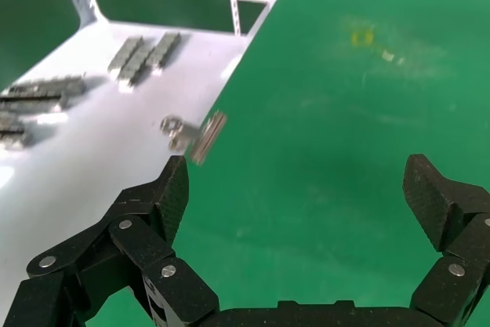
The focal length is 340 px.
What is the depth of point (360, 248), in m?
0.286
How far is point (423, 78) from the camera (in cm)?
43.9
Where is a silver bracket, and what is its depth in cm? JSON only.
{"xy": [186, 134], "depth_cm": 37.1}
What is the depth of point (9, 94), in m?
0.586
